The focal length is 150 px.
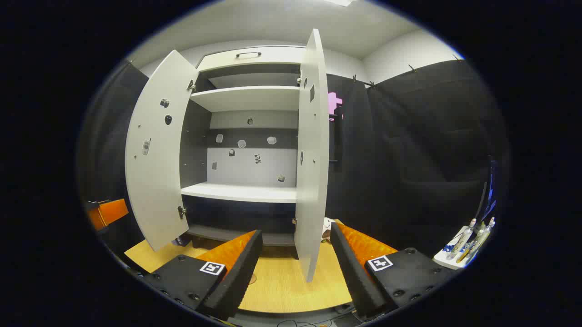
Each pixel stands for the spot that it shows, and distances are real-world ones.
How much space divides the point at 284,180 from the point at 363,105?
3.187ft

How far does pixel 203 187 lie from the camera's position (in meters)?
0.535

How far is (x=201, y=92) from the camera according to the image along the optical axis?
45.2 cm

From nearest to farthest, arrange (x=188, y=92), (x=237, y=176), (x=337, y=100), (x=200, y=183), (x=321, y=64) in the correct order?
(x=321, y=64) → (x=188, y=92) → (x=200, y=183) → (x=237, y=176) → (x=337, y=100)

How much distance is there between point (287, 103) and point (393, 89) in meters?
0.920

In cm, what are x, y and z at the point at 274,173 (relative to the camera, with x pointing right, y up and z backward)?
(-9.8, -3.9, -79.6)

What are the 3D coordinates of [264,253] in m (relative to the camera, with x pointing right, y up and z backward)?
(-0.142, -0.505, -0.612)

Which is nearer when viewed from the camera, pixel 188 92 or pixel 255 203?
pixel 188 92

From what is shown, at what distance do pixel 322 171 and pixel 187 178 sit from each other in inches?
22.98

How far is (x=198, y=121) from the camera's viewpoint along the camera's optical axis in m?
0.571

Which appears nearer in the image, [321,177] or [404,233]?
[321,177]

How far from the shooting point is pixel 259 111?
2.509 feet

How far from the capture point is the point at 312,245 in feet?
0.875

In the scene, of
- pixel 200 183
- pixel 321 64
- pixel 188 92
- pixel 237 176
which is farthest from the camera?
pixel 237 176

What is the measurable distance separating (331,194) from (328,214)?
0.176 m

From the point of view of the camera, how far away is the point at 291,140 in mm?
800

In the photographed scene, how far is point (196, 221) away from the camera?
1.885ft

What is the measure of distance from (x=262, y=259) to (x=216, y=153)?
2.214ft

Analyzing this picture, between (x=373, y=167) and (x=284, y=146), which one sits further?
(x=373, y=167)

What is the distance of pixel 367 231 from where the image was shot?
1.048 m

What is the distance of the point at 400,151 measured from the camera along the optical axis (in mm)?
819

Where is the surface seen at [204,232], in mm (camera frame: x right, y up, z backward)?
(-395, -334, -504)

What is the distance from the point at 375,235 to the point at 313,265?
1.032 m
